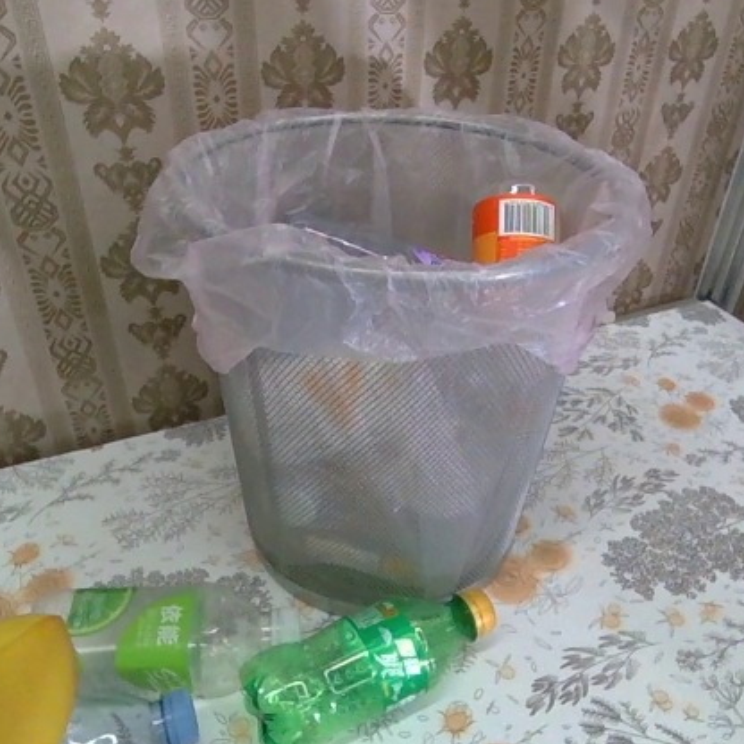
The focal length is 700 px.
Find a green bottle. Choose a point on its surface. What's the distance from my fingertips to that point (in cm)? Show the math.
Where the fingertips would meet: pixel (420, 642), depth ≈ 9.4 cm
Green bottle: pixel (312, 689), depth ≈ 38.9 cm
Forward = object depth - fingertip depth = 38.9 - 9.4 = 29.5 cm
Right of the fingertips ≈ -5.5 cm
Down from the fingertips ≈ 13.5 cm
Total distance = √(forward² + right² + down²) = √(29.5² + (-5.5)² + 13.5²) = 32.9 cm
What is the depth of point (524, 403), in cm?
39.0
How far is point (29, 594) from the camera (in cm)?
48.6
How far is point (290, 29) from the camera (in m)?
0.517
